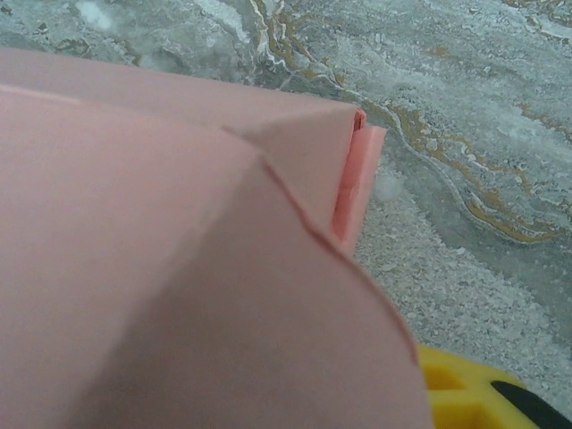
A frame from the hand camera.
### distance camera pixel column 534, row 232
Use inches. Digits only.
5.5

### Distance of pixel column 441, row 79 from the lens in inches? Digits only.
6.4

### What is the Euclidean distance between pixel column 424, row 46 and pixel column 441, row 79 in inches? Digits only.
0.8

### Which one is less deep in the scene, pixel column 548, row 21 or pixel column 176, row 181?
pixel column 176, row 181

